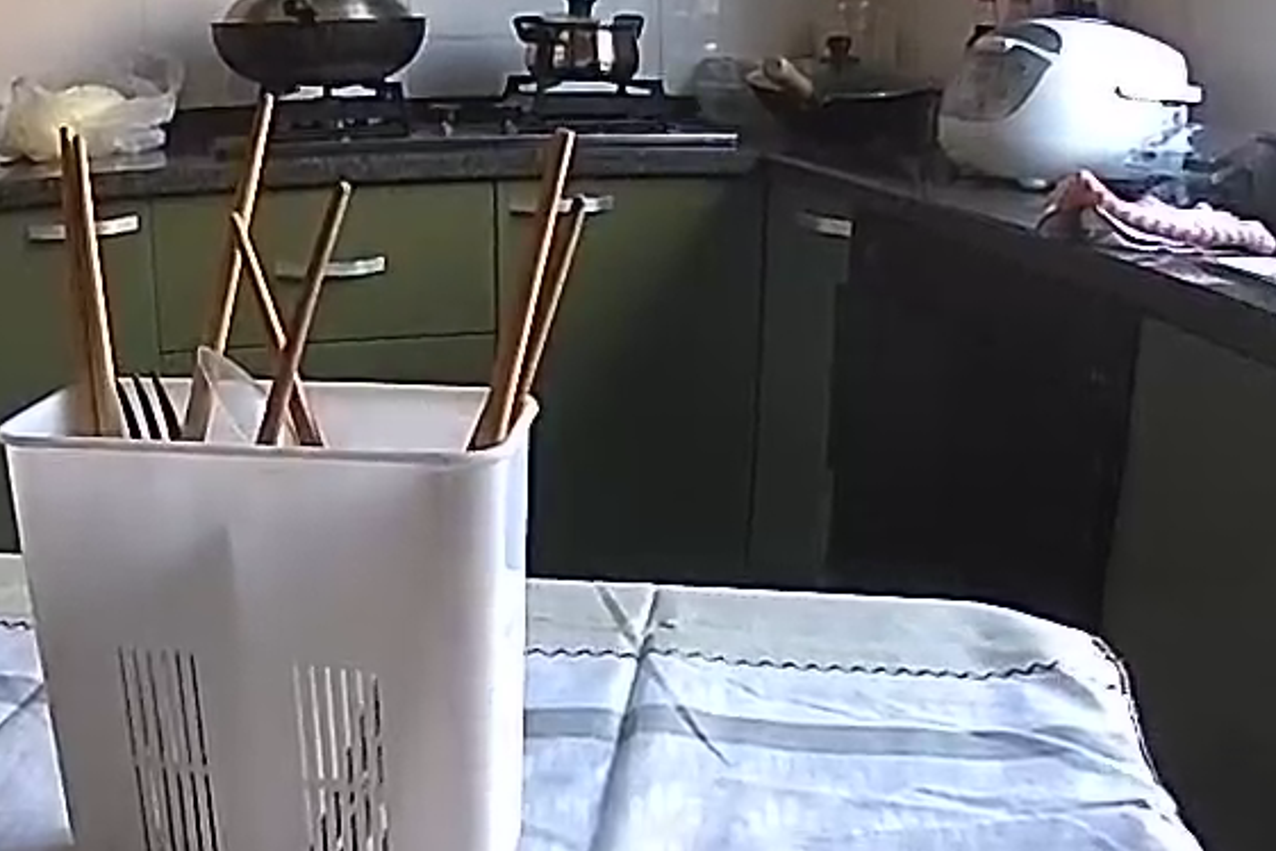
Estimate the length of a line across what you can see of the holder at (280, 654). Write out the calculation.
Physical size ≈ 13.8 cm
Edges: (44, 658), (522, 672)
Size in the image = sqrt((522 - 44)^2 + (672 - 658)^2) = 478 px
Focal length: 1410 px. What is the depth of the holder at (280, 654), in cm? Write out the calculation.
Depth = focal length * physical size / size in the image = 1410 * 13.8 / 478 = 40.7 cm
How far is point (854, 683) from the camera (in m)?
0.561
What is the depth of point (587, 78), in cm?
207.6
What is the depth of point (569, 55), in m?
2.043
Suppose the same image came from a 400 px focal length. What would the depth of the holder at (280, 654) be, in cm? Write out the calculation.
Depth = focal length * physical size / size in the image = 400 * 13.8 / 478 = 11.5 cm
